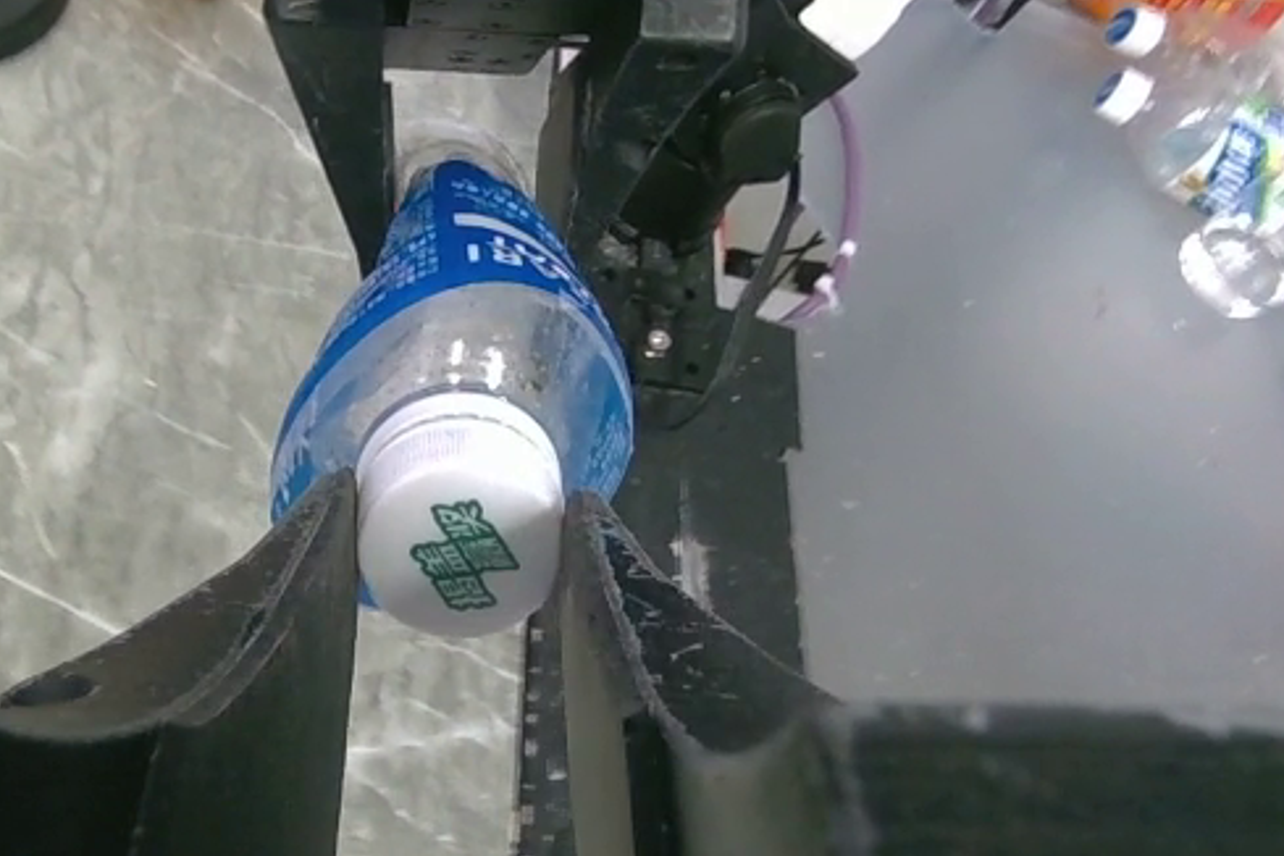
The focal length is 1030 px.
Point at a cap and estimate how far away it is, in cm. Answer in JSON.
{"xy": [458, 471], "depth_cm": 13.7}
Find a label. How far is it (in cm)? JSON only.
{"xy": [1259, 177], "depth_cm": 60.6}
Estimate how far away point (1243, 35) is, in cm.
70.8
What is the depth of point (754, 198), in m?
0.53
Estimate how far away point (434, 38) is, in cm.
23.5
